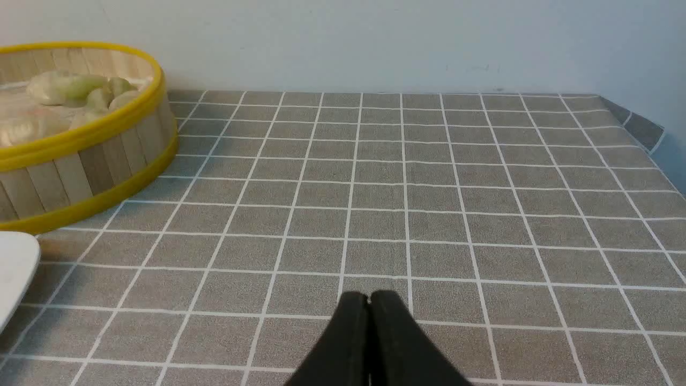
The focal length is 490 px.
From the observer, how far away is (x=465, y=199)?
41.2 cm

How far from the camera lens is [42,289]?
1.081 ft

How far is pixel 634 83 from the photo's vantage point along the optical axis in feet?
1.888

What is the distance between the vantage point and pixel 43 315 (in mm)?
311

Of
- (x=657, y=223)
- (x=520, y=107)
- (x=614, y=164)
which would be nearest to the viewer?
(x=657, y=223)

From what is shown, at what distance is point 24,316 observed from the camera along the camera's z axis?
1.019 feet

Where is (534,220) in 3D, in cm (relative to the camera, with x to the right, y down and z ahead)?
(14.4, 1.5, 38.9)

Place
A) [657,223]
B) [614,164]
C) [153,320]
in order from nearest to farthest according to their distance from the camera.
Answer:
[153,320] < [657,223] < [614,164]

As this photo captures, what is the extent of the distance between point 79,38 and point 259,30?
21.8 centimetres

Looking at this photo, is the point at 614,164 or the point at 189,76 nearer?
the point at 614,164

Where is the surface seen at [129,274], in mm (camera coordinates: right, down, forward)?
(-156, 51, 341)

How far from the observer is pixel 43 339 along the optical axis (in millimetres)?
296

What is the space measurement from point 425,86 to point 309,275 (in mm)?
339

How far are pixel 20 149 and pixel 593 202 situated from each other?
1.448 feet

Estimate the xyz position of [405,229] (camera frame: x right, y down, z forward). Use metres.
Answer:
(0.041, 0.022, 0.381)

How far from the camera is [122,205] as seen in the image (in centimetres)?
40.7

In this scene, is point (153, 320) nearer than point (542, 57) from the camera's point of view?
Yes

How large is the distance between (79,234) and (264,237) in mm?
143

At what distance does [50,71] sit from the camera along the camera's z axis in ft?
1.754

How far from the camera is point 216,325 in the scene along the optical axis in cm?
30.4

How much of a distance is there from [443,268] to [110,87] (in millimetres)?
387

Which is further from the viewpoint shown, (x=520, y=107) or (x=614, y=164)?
(x=520, y=107)

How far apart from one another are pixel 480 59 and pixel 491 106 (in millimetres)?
58
